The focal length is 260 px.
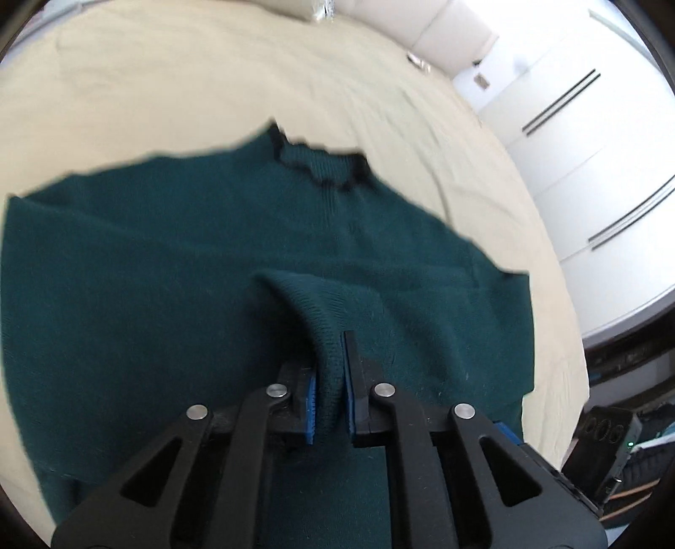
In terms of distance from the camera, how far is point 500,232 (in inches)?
17.53

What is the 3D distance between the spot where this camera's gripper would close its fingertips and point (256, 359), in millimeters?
41

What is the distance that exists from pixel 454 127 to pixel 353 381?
83.4 cm

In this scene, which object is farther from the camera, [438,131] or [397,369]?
[438,131]

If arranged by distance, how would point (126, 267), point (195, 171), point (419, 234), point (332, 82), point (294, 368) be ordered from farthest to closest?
point (332, 82) > point (419, 234) > point (195, 171) > point (126, 267) > point (294, 368)

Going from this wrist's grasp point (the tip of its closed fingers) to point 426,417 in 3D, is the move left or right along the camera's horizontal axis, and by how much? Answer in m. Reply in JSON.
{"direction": "right", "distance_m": 0.030}

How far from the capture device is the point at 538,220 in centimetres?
77.5

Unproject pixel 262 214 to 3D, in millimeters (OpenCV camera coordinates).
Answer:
(-48, -43, 179)

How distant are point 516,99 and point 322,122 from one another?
2.493 meters

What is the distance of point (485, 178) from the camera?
551 millimetres

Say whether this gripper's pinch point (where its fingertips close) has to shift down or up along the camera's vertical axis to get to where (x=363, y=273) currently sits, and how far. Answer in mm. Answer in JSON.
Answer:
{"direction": "up", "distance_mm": 36}

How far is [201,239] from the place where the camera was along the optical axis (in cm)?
15.0

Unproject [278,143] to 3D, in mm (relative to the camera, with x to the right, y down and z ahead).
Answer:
(-46, -117, 210)

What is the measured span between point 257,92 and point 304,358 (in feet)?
1.043

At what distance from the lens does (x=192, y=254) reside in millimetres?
143

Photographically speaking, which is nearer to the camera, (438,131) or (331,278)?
(331,278)

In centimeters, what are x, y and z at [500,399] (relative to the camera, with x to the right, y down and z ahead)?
(18.5, 13.6, 21.5)

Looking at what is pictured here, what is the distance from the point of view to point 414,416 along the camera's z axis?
0.205ft

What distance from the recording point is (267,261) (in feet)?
0.537

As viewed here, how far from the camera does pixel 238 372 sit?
12.6cm

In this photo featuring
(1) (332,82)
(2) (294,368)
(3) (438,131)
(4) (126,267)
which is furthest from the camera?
(3) (438,131)

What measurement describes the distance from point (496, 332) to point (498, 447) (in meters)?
0.249

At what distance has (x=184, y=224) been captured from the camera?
0.149 meters

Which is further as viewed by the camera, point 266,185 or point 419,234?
point 419,234

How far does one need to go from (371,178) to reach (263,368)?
20.4 cm

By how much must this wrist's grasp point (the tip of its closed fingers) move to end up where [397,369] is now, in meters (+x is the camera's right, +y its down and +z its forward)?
(0.047, 0.031, 0.039)
